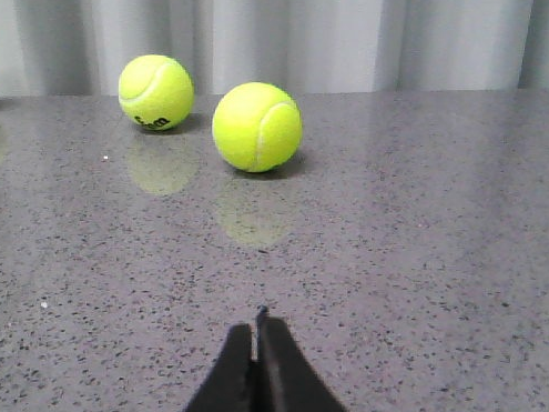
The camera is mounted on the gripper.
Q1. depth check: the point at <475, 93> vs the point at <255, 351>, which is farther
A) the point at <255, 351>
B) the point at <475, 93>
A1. B

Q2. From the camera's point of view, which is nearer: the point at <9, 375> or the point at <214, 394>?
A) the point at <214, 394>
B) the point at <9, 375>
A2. A

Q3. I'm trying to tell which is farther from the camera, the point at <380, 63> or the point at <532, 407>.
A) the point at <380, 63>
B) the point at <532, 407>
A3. A

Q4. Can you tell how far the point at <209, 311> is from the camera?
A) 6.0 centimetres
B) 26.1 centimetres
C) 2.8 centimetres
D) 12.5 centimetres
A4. B

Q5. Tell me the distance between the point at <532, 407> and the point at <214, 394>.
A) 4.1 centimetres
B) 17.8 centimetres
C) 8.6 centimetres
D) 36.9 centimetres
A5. B

